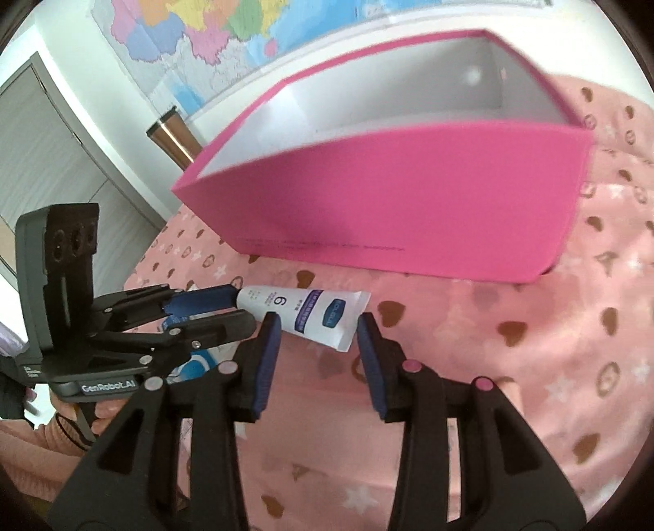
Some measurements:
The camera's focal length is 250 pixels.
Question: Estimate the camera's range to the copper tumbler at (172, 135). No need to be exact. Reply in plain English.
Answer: Around 412mm.

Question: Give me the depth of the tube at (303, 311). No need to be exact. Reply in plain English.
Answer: It's about 133mm away.

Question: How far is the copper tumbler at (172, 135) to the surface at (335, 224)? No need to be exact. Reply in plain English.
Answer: 468mm or so.

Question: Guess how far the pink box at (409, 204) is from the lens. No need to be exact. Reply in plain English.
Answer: The depth is 109mm.

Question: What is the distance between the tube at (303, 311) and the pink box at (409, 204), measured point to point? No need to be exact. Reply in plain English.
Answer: Close to 77mm.

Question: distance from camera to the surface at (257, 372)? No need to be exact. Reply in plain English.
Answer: It's about 76mm away.

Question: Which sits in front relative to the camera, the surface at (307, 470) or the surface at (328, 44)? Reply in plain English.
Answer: The surface at (307, 470), it seems.

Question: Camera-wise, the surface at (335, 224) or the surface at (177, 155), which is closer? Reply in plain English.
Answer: The surface at (335, 224) is nearer the lens.

